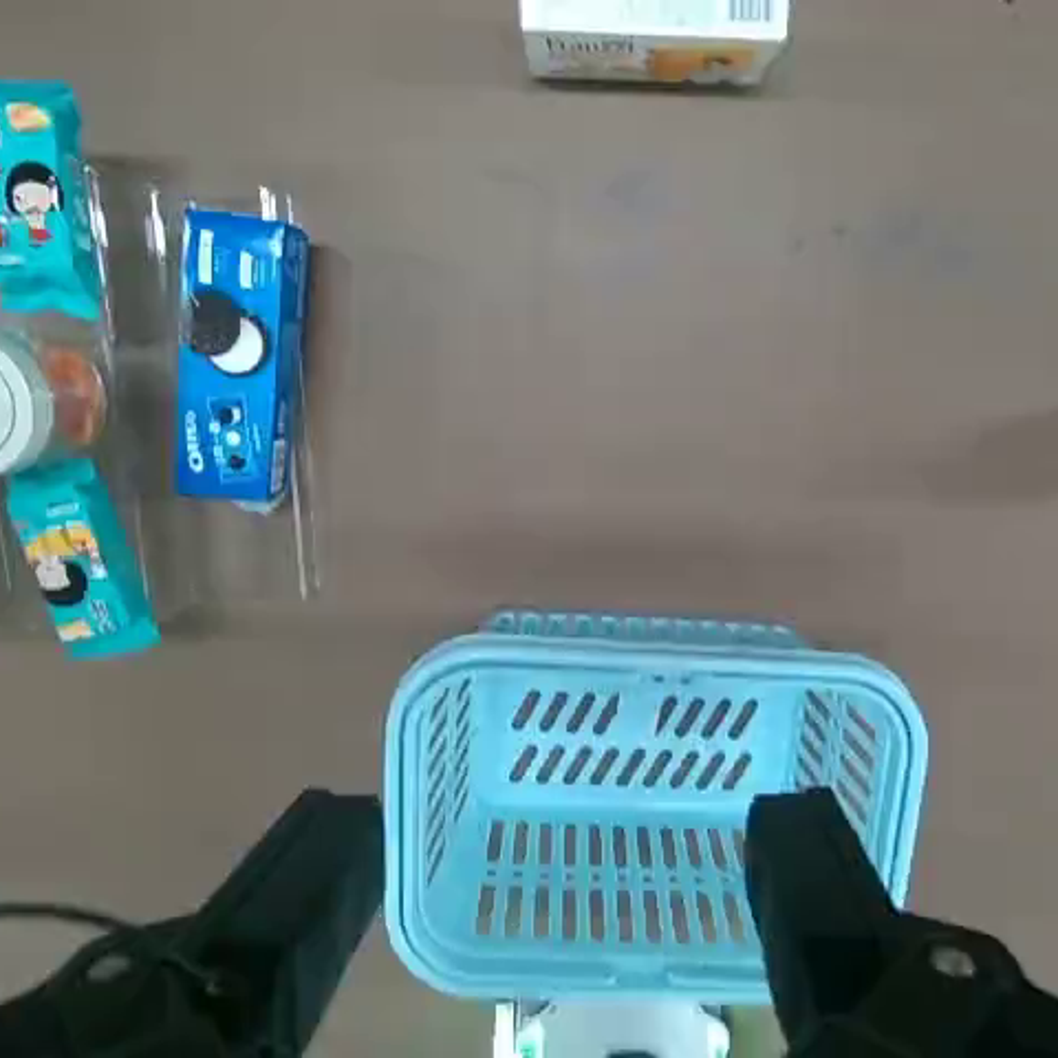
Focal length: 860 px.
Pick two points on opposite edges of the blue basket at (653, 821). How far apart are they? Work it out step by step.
Real size ≈ 25.5 cm
Edges: (651, 994), (658, 617)
Size in the image = √((658 - 651)² + (994 - 617)²) = 377 px
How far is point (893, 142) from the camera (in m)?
0.60
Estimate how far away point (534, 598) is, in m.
0.66
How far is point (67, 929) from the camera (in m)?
0.70
